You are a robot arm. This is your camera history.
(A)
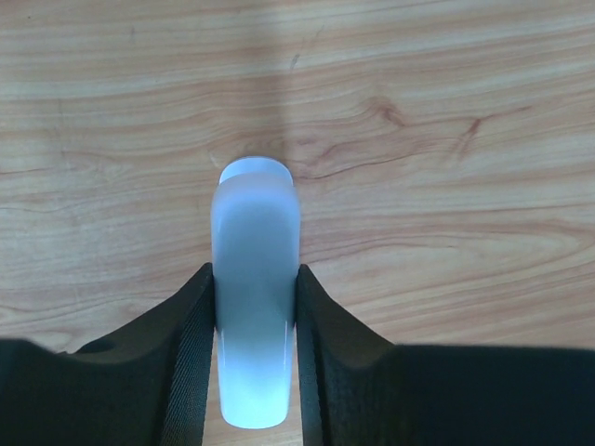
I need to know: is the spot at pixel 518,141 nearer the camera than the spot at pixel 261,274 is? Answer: Nope.
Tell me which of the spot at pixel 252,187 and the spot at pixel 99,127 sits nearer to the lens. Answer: The spot at pixel 252,187.
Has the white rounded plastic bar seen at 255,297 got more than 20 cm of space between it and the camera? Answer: Nope.
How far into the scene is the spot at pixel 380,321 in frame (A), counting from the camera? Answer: About 19.7 cm.
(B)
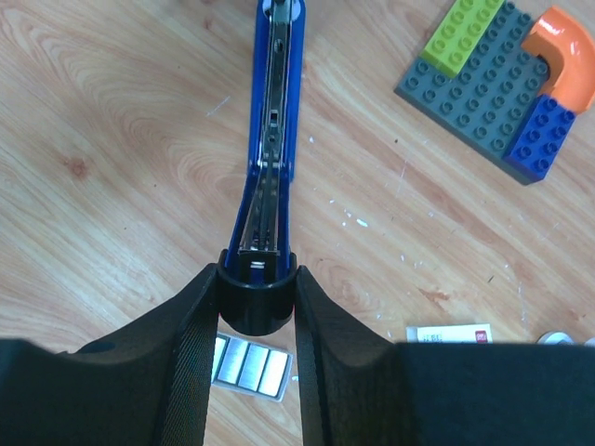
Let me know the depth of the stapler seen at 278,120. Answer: About 14.6 cm.
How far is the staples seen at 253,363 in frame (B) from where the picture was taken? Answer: About 25.1 cm.
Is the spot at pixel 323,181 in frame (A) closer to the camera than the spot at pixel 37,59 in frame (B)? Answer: Yep.
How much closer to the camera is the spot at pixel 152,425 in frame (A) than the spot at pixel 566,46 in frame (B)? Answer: 26.0 cm.
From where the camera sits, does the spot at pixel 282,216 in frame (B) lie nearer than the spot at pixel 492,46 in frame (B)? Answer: Yep.
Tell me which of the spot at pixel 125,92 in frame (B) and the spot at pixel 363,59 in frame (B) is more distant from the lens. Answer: The spot at pixel 363,59 in frame (B).
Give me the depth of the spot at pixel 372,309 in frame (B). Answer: About 28.0 cm.
